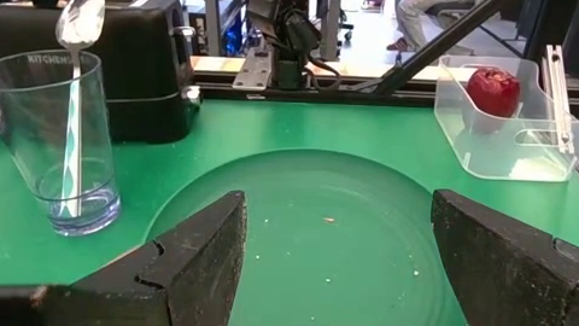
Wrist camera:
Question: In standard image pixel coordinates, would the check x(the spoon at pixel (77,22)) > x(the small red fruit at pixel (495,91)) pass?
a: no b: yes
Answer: a

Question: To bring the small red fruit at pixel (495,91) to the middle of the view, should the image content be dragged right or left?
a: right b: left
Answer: b

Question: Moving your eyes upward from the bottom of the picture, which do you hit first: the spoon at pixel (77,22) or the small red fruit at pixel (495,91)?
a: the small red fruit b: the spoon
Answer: a

